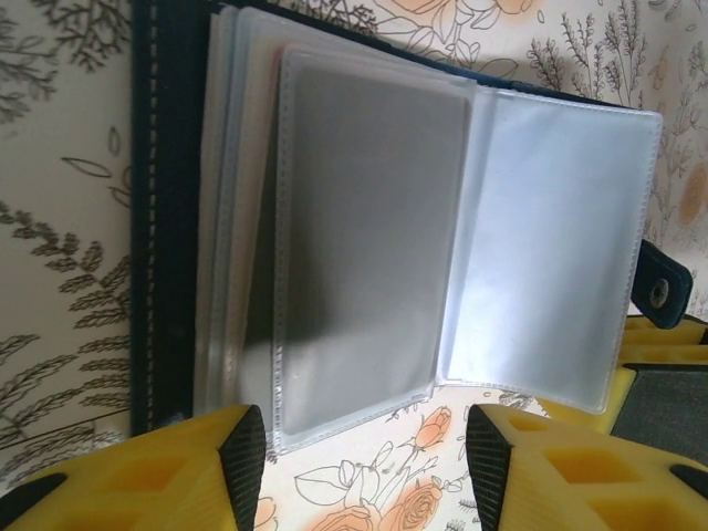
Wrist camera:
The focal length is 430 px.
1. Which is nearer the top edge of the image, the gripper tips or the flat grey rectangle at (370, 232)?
the flat grey rectangle at (370, 232)
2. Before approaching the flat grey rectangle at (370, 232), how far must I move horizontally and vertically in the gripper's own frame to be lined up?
right by 0.001 meters, then up by 0.032 meters
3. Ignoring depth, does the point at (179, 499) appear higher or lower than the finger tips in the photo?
lower
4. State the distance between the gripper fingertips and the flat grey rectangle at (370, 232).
0.045 meters
